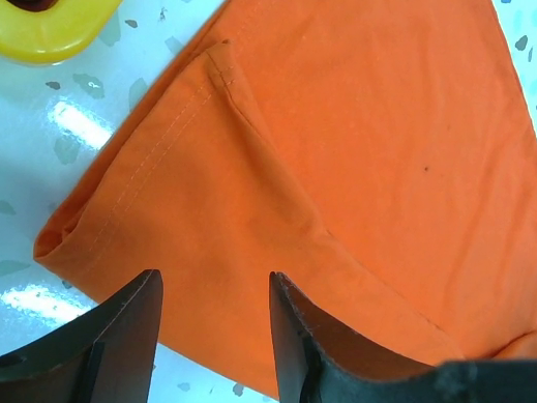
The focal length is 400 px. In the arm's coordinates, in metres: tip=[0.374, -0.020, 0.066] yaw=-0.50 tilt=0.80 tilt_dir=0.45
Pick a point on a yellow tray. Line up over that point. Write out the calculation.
Yellow tray: pixel (47, 37)
Where the gripper would land: (159, 242)
Gap right in the picture ≈ -0.051 m
Gap up in the picture ≈ 0.076 m
Picture right, in the arm's axes = (cos(yaw), sin(yaw)) = (cos(-0.50), sin(-0.50)) = (0.878, -0.479)
Picture up, in the arm's axes = (-sin(yaw), cos(yaw)) = (0.479, 0.878)
Move = gap right × picture right + gap up × picture up = -0.051 × (0.878, -0.479) + 0.076 × (0.479, 0.878) = (-0.008, 0.091) m
Goal = tip + move = (0.374, -0.020) + (-0.008, 0.091) = (0.366, 0.071) m
Length of the move = √((-0.008)² + 0.091²) = 0.091 m
Lined up already (within 0.02 m)? 0.091 ≥ 0.02, so no
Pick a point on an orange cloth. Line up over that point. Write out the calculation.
Orange cloth: pixel (336, 139)
Where the gripper would land: (159, 242)
Gap right in the picture ≈ 0.114 m
Gap up in the picture ≈ 0.046 m
Picture right, in the arm's axes = (cos(yaw), sin(yaw)) = (cos(-0.50), sin(-0.50)) = (0.878, -0.479)
Picture up, in the arm's axes = (-sin(yaw), cos(yaw)) = (0.479, 0.878)
Move = gap right × picture right + gap up × picture up = 0.114 × (0.878, -0.479) + 0.046 × (0.479, 0.878) = (0.122, -0.014) m
Goal = tip + move = (0.374, -0.020) + (0.122, -0.014) = (0.496, -0.034) m
Length of the move = √(0.122² + (-0.014)²) = 0.123 m
Lined up already (within 0.02 m)? 0.123 ≥ 0.02, so no
